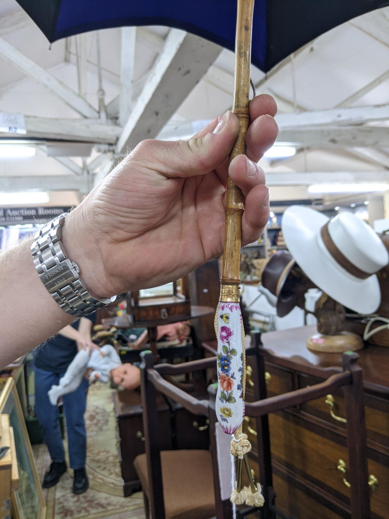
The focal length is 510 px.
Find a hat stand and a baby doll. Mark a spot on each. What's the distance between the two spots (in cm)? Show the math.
Hat stand: pixel (332, 329), depth ≈ 154.8 cm
Baby doll: pixel (96, 371), depth ≈ 207.2 cm
Offset in the image plane ≈ 85.8 cm
Depth offset = 207.2 - 154.8 = 52.4 cm
Distance = sqrt(offset in the image plane^2 + depth offset^2) = sqrt(85.8^2 + 52.4^2) = 100.5 cm
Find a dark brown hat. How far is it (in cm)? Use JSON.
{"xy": [280, 281], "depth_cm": 162.7}
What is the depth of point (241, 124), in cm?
75.8
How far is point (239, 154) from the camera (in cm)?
75.5
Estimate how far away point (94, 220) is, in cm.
88.2
